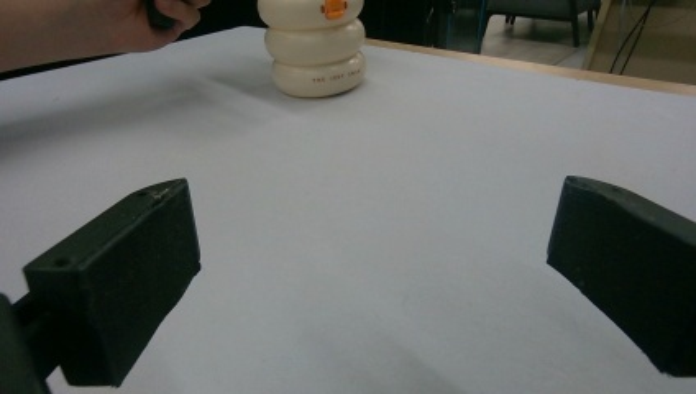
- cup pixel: [319, 50]
